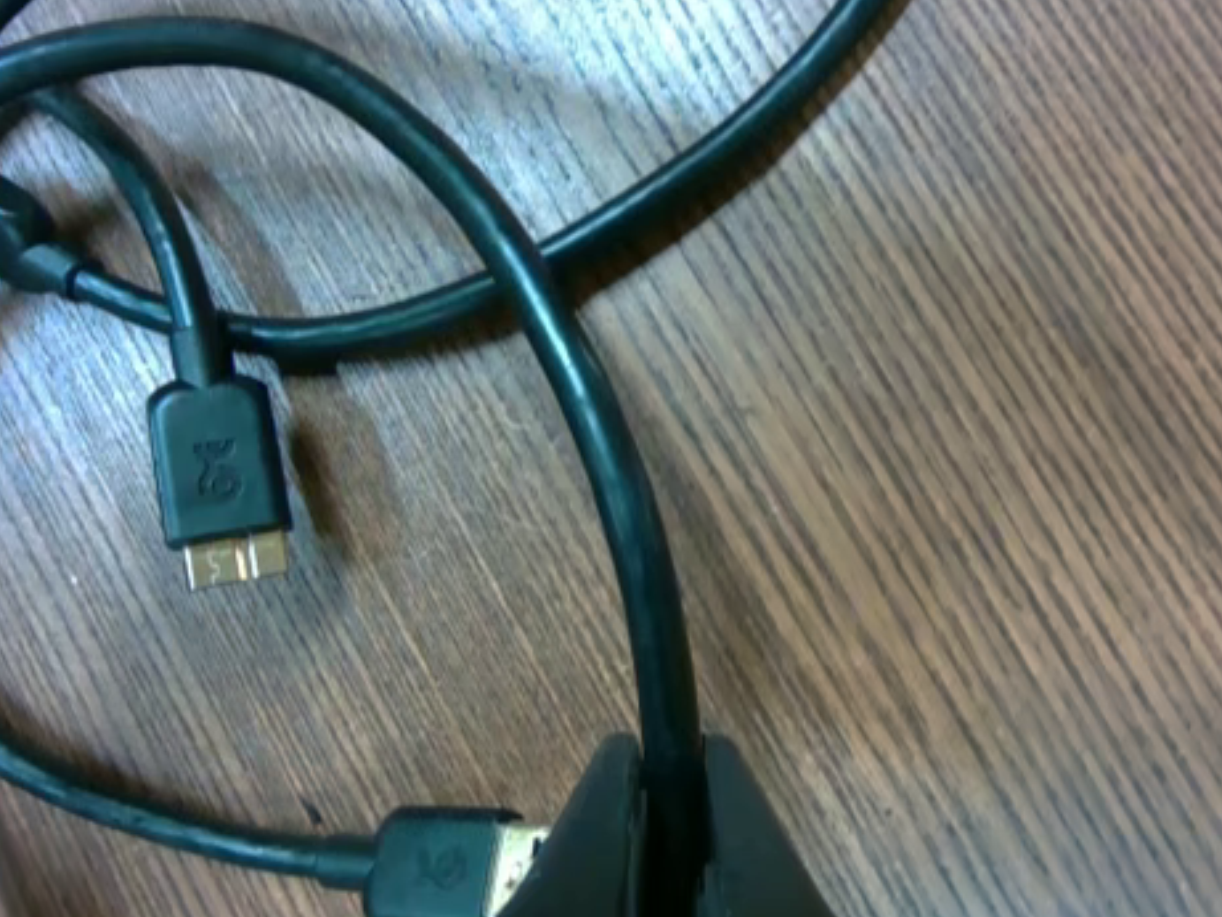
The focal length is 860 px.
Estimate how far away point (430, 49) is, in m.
0.124
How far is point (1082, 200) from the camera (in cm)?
11.2
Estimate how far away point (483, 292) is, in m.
0.117
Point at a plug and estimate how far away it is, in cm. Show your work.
Position in the image: (213, 420)
Opposite edges: (204, 385), (236, 582)
Size in pixels = sqrt((236 - 204)^2 + (582 - 385)^2) = 200 px
Actual size ≈ 2.7 cm
Distance from the camera = focal length * actual size / size in pixels = 860 * 2.7 / 200 = 11.6 cm
